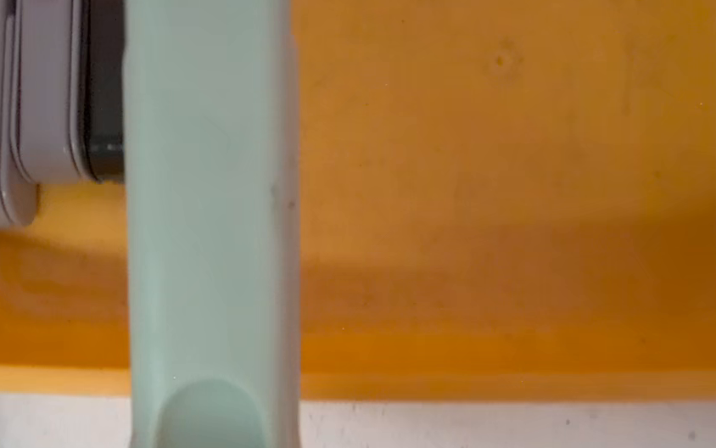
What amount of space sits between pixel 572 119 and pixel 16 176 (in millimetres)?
224

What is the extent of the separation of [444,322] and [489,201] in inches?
1.98

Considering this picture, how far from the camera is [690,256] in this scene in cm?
25.9

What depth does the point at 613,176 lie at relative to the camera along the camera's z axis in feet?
0.861

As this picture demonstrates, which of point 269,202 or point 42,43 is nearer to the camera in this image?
point 269,202

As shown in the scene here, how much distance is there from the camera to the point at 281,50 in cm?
8.1

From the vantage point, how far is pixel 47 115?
8.09 inches

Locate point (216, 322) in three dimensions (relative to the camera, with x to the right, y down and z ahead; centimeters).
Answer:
(-1.9, 1.2, 7.3)

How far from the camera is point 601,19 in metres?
0.277

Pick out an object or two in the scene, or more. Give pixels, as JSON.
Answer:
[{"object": "tray", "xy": [585, 368]}]

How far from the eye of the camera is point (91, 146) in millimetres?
207

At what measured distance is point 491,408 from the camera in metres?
0.237

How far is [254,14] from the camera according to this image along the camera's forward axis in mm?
80

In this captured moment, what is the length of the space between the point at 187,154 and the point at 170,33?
1.5 centimetres

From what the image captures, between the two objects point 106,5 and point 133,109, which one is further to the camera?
point 106,5

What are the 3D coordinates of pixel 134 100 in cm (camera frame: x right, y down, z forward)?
(-3.0, -1.5, 7.5)

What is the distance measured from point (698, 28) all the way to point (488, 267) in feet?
0.408

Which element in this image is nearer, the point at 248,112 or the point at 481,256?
the point at 248,112
